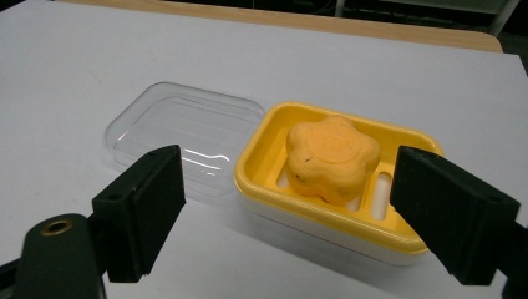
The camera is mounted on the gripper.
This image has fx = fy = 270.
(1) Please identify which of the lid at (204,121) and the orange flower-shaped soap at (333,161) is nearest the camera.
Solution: the orange flower-shaped soap
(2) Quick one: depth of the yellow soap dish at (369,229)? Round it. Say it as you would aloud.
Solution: six inches
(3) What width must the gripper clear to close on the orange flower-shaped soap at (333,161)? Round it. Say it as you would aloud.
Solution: two inches
